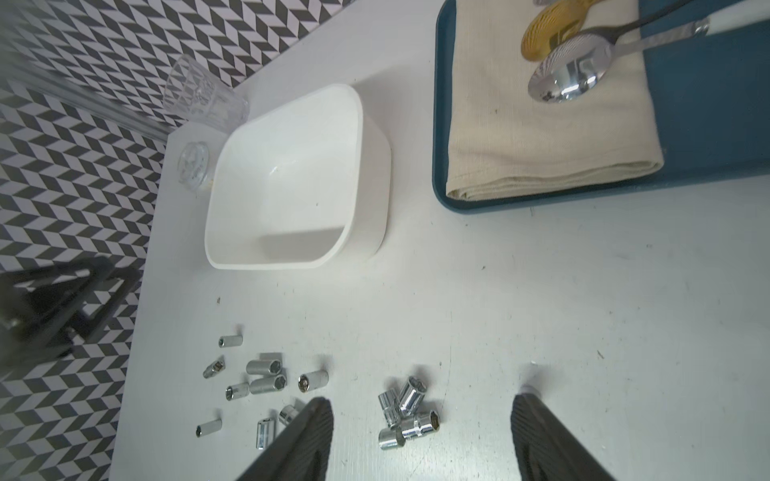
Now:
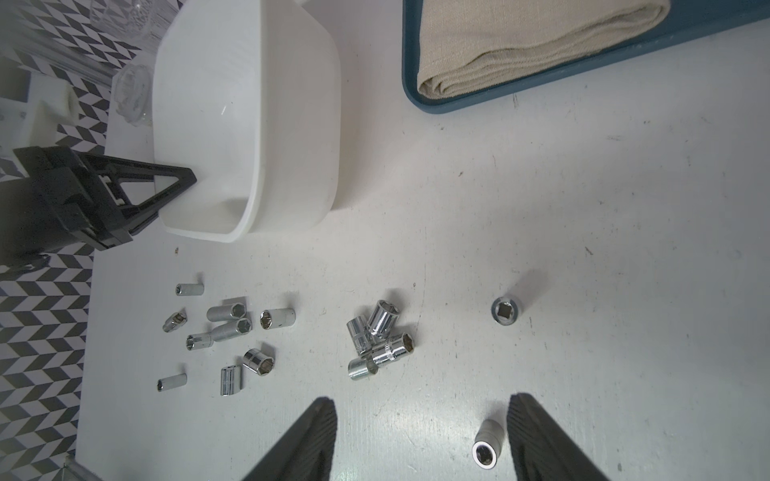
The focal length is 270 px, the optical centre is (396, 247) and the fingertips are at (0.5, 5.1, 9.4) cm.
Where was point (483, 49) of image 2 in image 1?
[504, 174]
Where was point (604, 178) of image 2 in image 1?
[613, 290]
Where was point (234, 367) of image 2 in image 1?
[269, 420]
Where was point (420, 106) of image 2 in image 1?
[447, 206]
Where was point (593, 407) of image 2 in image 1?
out of view
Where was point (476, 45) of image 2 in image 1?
[498, 169]
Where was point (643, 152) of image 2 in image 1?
[647, 273]
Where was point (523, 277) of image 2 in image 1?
[541, 370]
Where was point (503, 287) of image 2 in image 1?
[522, 377]
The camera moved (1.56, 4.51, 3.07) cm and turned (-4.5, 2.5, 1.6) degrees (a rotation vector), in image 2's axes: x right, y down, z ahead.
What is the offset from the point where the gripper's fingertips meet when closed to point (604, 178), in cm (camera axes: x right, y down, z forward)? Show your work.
In image 1: (613, 290)
Lens distortion: small, but non-square pixels can throw off triangulation
Depth ≈ 15.2 cm
Right of the camera ≈ 11.7 cm
Down from the camera ≈ -3.7 cm
Offset = (right, down, depth) − fingertips = (11.7, -3.7, 15.2) − (0.5, 5.1, 9.4) = (11.2, -8.8, 5.8) cm
Is that point where the fingertips would close? no
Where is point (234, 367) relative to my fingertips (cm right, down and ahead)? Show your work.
In image 1: (269, 420)
Lens distortion: small
With the camera's turn undone = (269, 420) rotated by (4.5, -2.5, -1.6) degrees = (265, 398)
Shift in x = 265 − 234 = 31 px
Pixels from centre = 265 − 396 = -131 px
Depth = (focal length × move right − pixels from centre × move ahead) / shift = (270 × 1.56 − (-131) × 3.07) / 31 = (421.2 − (-402.17)) / 31 = 823.37 / 31 = 26.6 cm
Right of the camera ≈ -16.1 cm
Down from the camera ≈ 11.0 cm
Offset = (right, down, depth) − fingertips = (-16.1, 11.0, 26.6) − (0.5, 5.1, 9.4) = (-16.6, 5.9, 17.2) cm
Is that point where the fingertips would close? no
